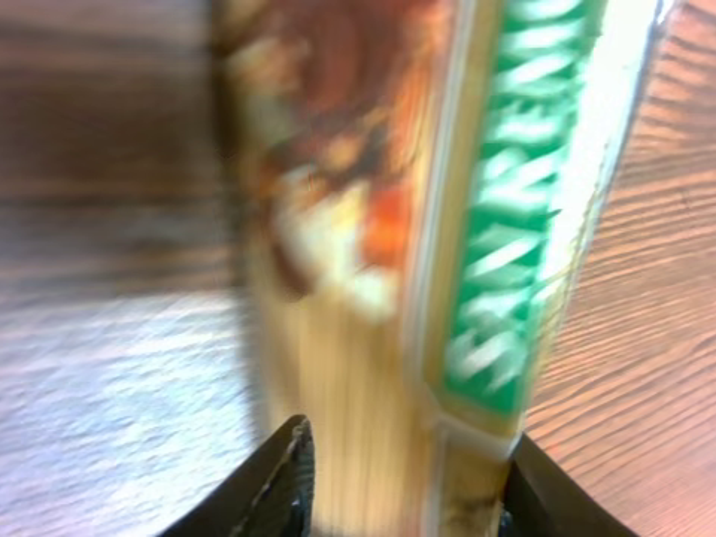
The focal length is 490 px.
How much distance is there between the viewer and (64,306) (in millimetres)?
105

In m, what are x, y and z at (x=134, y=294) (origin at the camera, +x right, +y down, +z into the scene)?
(-0.048, 0.006, 0.110)

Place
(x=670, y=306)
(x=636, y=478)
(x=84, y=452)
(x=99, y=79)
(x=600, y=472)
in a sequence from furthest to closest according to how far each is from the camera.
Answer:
(x=636, y=478) > (x=600, y=472) > (x=670, y=306) > (x=84, y=452) > (x=99, y=79)

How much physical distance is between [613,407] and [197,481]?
0.597 feet

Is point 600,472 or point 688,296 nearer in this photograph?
point 688,296

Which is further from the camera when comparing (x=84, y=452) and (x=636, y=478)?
(x=636, y=478)

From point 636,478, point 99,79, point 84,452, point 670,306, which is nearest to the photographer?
point 99,79

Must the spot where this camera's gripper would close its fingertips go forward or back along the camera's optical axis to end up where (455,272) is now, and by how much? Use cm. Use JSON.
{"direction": "back", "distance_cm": 2.1}

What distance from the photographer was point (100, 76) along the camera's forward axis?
0.09 m

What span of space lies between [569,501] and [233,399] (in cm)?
9.2

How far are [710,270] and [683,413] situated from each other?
0.09 m

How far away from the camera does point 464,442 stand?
0.08 meters

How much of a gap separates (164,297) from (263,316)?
22mm

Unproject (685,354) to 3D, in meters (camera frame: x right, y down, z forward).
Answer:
(0.164, 0.043, 0.228)

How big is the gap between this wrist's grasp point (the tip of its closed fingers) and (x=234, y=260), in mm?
56

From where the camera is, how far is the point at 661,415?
0.24 meters

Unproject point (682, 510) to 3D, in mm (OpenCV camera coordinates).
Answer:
(216, 162, 303)

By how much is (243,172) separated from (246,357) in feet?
0.16

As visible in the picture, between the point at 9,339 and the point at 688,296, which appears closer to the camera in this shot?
the point at 9,339

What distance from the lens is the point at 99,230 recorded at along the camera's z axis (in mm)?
102

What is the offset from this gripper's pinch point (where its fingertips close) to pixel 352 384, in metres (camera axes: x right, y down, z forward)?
(-0.009, -0.012, 0.000)

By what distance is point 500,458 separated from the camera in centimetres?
7.6

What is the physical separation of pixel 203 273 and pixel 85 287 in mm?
23

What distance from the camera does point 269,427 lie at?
0.445ft

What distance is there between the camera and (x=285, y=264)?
0.10m

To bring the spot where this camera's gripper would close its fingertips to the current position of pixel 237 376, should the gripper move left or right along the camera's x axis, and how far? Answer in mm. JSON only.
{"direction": "left", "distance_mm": 39}

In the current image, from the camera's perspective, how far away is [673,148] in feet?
0.55
